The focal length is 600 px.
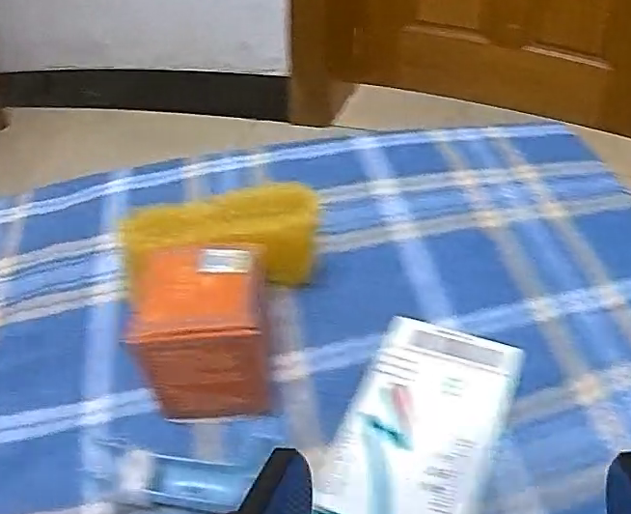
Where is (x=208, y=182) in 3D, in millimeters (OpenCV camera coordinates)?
(-62, -43, 337)

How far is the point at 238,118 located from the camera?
4.984 ft

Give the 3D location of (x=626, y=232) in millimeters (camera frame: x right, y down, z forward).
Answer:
(167, -16, 290)

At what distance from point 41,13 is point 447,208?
5.248ft

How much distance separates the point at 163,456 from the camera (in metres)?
0.201

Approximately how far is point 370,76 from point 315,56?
0.927 ft

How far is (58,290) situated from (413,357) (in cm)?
18.1

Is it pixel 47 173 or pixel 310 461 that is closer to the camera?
pixel 310 461

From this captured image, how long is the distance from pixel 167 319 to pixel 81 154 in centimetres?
142.9

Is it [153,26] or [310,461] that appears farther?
[153,26]

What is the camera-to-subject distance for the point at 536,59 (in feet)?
4.495

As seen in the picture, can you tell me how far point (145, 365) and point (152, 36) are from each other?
1.431 metres

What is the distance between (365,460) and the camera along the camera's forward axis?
0.598ft

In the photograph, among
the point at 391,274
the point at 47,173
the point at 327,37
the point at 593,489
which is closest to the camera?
the point at 593,489

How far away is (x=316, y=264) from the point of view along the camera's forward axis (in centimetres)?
28.2

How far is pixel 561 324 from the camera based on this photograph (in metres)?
0.244

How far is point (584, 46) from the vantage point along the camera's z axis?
1307 millimetres

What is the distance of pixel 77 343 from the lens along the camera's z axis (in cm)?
25.5

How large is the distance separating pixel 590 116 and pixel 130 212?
1.401 meters

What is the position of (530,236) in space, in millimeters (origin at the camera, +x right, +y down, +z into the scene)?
(109, -12, 290)

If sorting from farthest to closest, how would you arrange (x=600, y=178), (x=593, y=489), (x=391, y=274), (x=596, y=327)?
(x=600, y=178), (x=391, y=274), (x=596, y=327), (x=593, y=489)

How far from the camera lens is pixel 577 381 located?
0.722 ft

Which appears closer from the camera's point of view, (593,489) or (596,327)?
(593,489)
